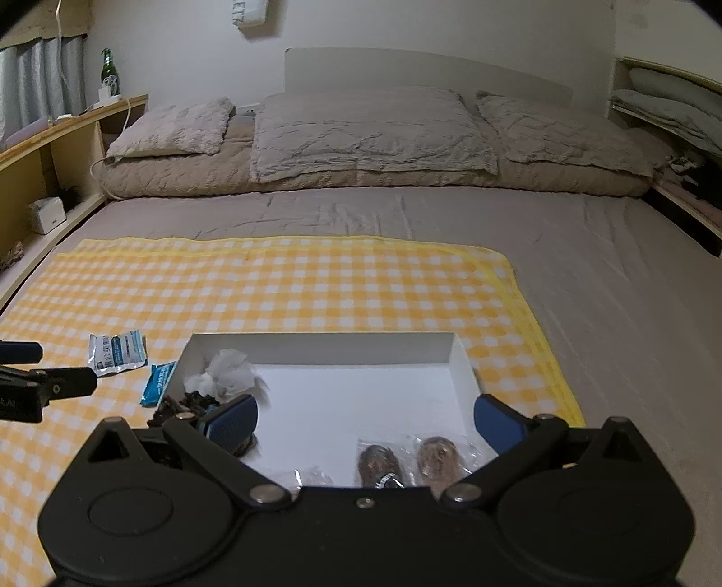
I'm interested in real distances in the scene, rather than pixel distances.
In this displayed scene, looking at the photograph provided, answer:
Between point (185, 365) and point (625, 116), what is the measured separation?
1.818 m

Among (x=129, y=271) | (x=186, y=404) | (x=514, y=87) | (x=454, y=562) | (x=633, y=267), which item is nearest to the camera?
(x=454, y=562)

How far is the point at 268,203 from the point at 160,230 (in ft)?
0.904

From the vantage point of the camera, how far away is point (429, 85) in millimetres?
1013

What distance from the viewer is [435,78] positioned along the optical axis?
0.995 meters

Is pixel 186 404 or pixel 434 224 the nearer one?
pixel 186 404

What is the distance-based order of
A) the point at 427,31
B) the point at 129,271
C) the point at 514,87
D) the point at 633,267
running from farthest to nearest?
1. the point at 514,87
2. the point at 427,31
3. the point at 633,267
4. the point at 129,271

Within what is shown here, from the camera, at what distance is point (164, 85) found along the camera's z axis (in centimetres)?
87.3

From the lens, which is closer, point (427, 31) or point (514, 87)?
point (427, 31)

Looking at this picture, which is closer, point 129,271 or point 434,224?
point 129,271

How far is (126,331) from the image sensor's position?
0.423m

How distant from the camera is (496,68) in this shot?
0.965 metres

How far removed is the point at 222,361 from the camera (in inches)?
13.19

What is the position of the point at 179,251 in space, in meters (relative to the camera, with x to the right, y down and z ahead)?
(-0.380, -0.124, 0.587)

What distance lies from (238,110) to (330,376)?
3.512 ft

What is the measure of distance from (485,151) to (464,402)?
806 millimetres

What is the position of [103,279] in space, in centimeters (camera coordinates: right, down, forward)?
(-52.2, -6.8, 50.5)

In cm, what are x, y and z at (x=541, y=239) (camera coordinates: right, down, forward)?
(38.5, -16.5, 67.0)

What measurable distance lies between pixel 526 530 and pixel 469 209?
31.98 inches

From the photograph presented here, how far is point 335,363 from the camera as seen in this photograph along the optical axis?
393 mm

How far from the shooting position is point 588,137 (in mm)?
874

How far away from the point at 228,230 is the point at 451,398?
22.37 inches

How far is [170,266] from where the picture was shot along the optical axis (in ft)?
1.809
